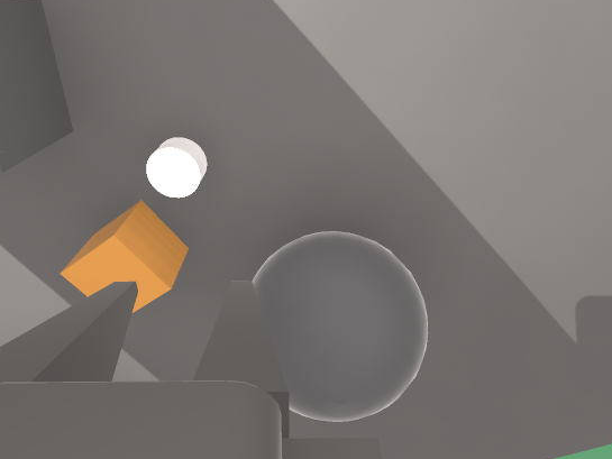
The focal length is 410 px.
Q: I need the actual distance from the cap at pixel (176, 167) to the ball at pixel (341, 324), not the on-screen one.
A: 0.078m
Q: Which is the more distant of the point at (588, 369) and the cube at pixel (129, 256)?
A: the point at (588, 369)
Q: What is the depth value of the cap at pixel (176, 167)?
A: 0.141m
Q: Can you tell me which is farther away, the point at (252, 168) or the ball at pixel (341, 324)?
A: the point at (252, 168)
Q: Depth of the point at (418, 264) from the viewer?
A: 0.179m
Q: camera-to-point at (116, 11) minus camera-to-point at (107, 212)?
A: -0.035m
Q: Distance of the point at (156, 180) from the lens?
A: 0.144m
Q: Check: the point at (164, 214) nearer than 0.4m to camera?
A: yes
